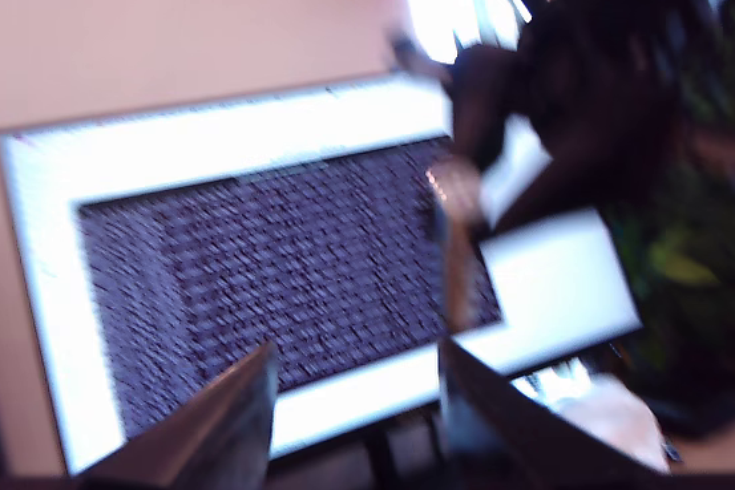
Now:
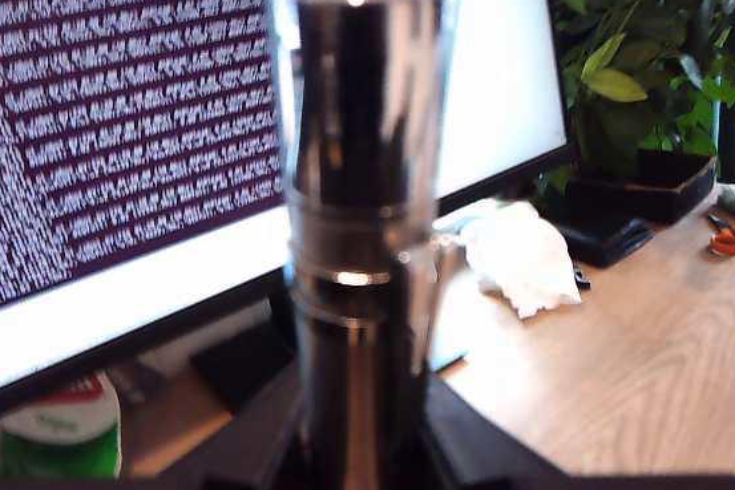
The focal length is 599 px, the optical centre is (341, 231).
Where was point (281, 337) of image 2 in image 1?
out of view
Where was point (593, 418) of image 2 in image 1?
out of view
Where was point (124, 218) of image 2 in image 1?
hidden
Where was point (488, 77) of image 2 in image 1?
[549, 267]
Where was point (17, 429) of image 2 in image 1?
out of view
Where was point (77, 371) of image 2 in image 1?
out of view
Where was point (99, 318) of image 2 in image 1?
hidden
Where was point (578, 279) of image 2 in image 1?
[673, 458]
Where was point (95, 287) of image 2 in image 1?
hidden
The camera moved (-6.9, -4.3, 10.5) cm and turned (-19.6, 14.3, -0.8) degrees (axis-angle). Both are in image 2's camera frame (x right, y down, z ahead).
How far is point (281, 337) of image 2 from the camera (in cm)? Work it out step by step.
Match in image 1: out of view, so can't triangulate
Estimated depth ≈ 56.4 cm
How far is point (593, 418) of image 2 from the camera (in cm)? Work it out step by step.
Match in image 1: out of view, so can't triangulate
Estimated depth ≈ 41.4 cm
